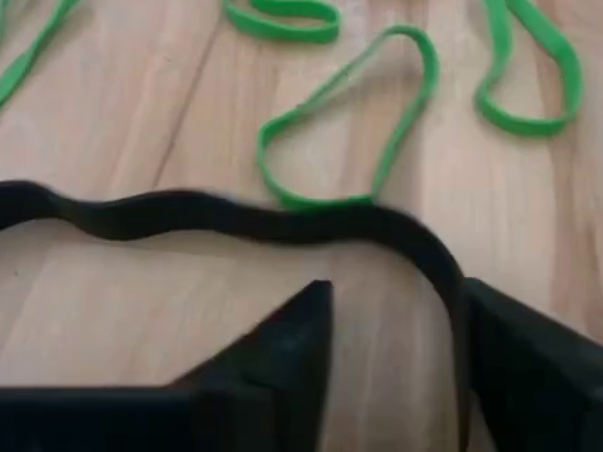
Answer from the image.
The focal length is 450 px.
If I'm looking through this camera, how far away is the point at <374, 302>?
10.4 centimeters
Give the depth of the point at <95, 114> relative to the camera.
13.5 centimeters
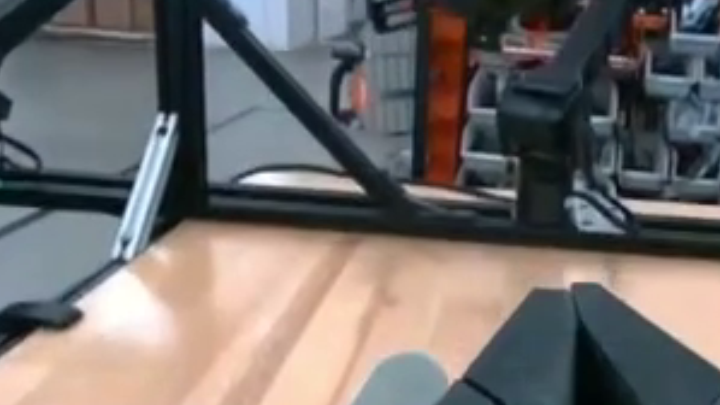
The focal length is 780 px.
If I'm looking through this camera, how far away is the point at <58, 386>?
51.2 centimeters
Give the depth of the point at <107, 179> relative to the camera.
85.4 centimeters
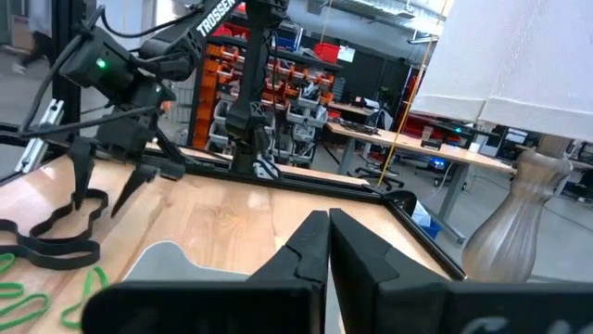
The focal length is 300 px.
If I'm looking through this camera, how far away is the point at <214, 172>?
65.2 centimeters
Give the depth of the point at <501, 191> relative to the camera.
484.6 centimeters
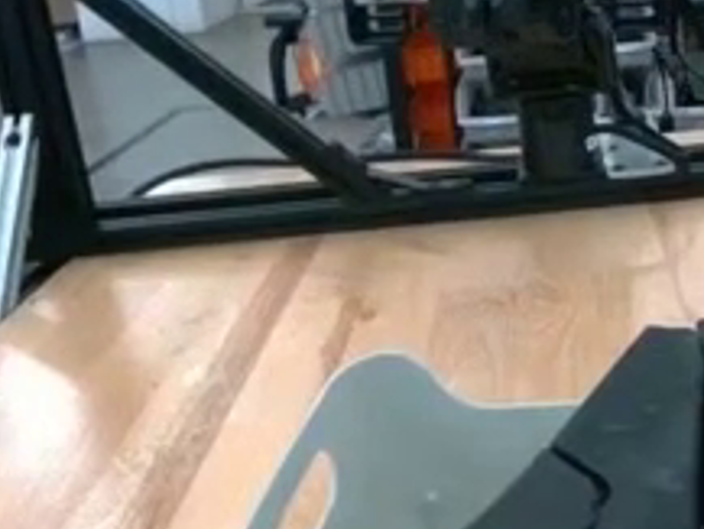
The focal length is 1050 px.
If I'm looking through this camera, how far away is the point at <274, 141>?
75.5 centimeters
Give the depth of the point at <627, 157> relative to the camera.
74.7 centimeters
